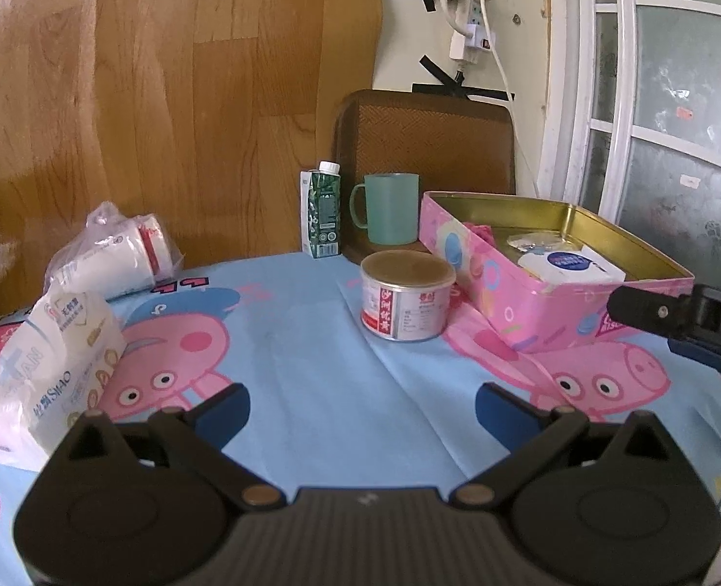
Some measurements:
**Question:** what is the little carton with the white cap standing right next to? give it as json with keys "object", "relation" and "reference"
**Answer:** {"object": "carton", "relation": "next to", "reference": "mug"}

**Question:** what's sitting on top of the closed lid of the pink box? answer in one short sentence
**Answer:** the pink box doesn't have a closed lid, it's open at the top with things inside it.

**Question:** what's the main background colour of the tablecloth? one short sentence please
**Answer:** the tablecloth's background is light blue.

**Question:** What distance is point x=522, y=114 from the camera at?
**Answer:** roughly 0.624 m

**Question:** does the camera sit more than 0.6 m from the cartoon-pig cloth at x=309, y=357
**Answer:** no

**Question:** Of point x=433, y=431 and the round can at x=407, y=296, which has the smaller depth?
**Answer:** point x=433, y=431

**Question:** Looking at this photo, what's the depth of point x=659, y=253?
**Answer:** roughly 0.381 m

